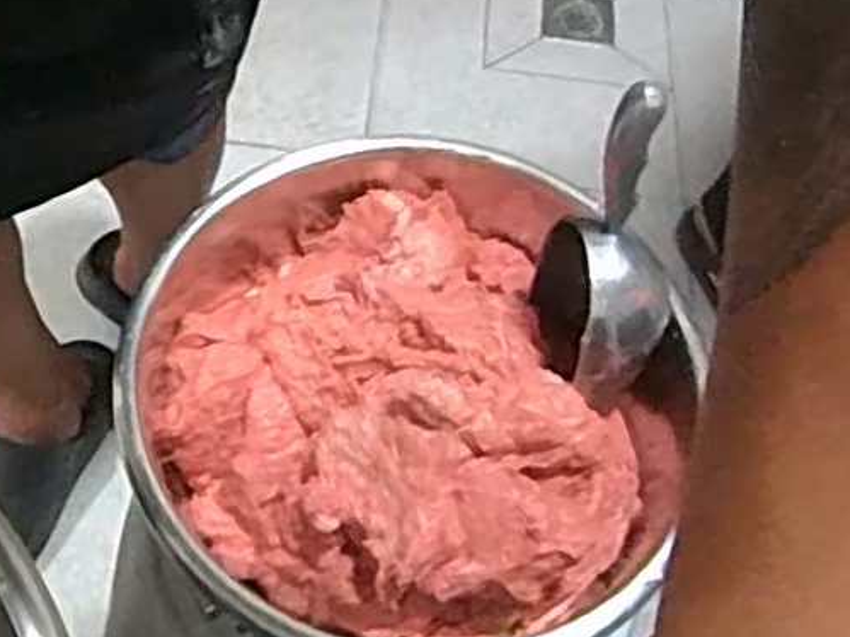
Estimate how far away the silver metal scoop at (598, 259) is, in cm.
48.0
